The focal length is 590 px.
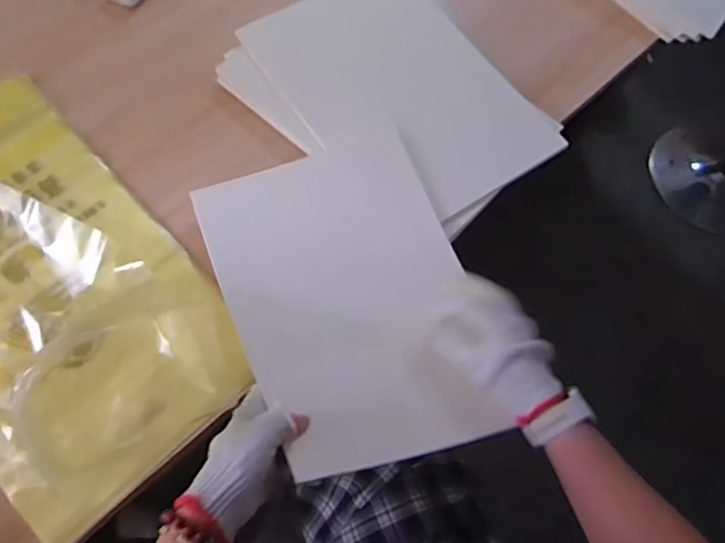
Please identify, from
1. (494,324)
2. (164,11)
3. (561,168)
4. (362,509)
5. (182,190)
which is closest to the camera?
(494,324)

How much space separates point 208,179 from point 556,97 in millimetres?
468

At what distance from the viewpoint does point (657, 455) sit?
5.033ft

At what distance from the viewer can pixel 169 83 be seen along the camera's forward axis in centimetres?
76.9

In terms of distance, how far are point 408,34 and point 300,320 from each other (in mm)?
409

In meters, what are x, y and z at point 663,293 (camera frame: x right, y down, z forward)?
(0.784, 0.057, 1.606)

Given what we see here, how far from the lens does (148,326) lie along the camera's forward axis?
621mm

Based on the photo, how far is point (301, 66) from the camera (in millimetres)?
758

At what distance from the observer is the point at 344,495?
26.05 inches

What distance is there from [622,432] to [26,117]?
1497 mm

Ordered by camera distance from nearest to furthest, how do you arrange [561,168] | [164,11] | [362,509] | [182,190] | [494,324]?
1. [494,324]
2. [362,509]
3. [182,190]
4. [164,11]
5. [561,168]

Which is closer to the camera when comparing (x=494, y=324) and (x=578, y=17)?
(x=494, y=324)

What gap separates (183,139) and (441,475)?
511mm

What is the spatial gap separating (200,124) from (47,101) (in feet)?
0.644

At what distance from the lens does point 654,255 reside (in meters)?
1.626

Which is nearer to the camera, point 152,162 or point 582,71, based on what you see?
point 152,162

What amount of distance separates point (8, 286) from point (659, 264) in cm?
152.8

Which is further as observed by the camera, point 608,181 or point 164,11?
point 608,181

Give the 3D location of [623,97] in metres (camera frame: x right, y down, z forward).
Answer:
(0.726, -0.487, 1.710)

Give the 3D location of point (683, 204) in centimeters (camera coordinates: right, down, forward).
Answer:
(85.3, -17.8, 164.2)

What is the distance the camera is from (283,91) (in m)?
0.759

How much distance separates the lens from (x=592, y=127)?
163.2 cm

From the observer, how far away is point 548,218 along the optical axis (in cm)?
157.7
